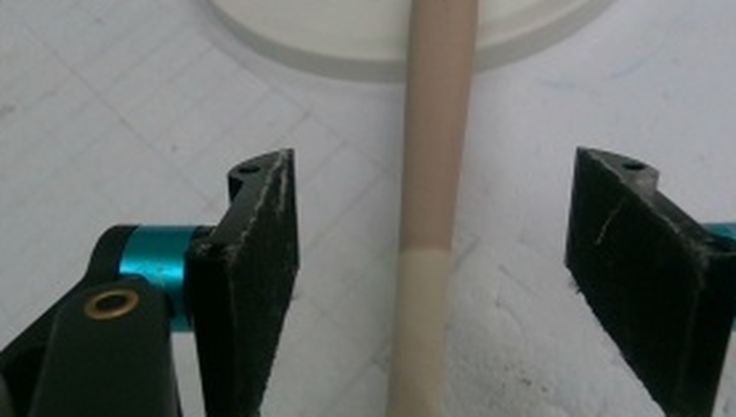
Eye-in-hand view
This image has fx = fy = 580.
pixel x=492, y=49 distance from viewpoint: 8 inches
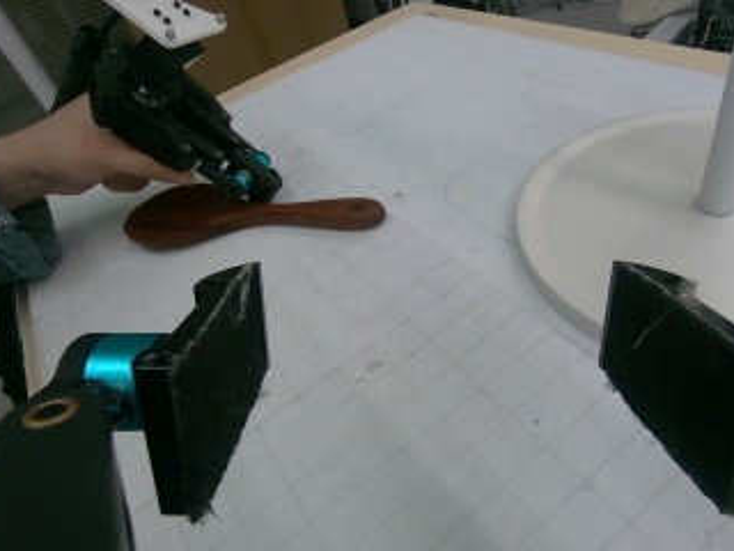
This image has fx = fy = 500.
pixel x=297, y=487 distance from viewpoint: 9 inches
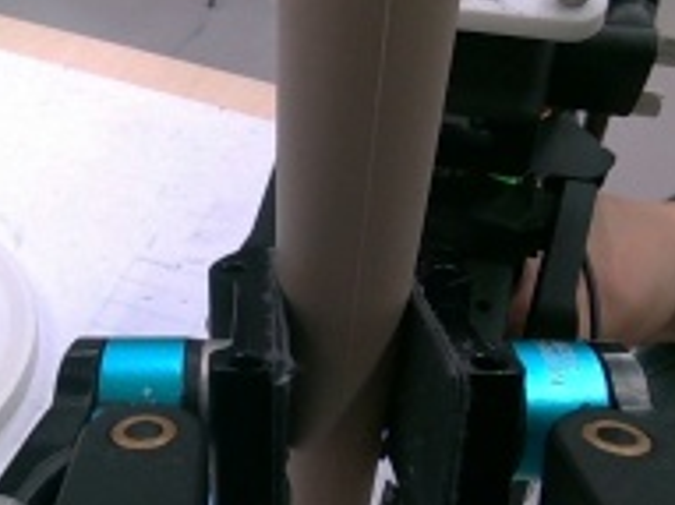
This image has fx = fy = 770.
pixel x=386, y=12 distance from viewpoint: 3 inches
